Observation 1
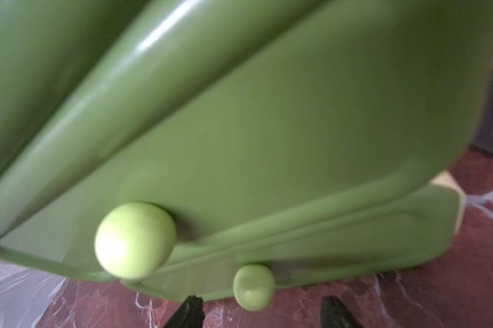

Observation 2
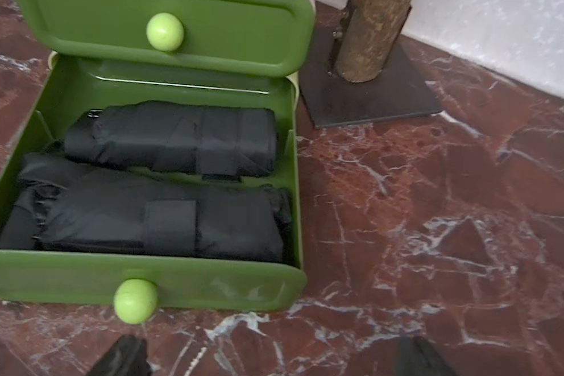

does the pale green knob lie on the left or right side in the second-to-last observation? Left.
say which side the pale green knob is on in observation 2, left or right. Left.
